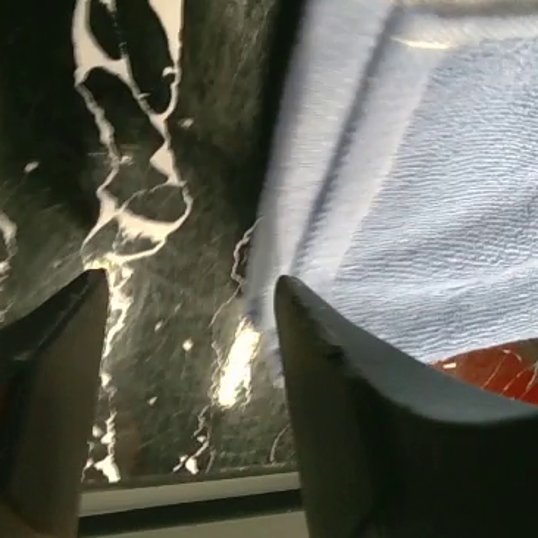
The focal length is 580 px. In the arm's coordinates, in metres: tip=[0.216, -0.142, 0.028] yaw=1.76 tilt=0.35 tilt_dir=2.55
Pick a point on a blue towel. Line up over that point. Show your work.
Blue towel: pixel (466, 193)
Where the gripper would land: (175, 241)
Gap right in the image: about 0.079 m
Gap up in the image: about 0.017 m
Image right, in the arm's axes = (cos(yaw), sin(yaw)) = (cos(1.76), sin(1.76)) = (-0.188, 0.982)
Image up, in the arm's axes = (-sin(yaw), cos(yaw)) = (-0.982, -0.188)
Move = gap right * image right + gap up * image up = 0.079 * (-0.188, 0.982) + 0.017 * (-0.982, -0.188) = (-0.032, 0.074) m
Target = tip + move = (0.216, -0.142) + (-0.032, 0.074) = (0.184, -0.068) m
Length of the move = sqrt((-0.032)^2 + 0.074^2) = 0.081 m
Lined up before moving (within 0.02 m)? 0.081 >= 0.02, so no
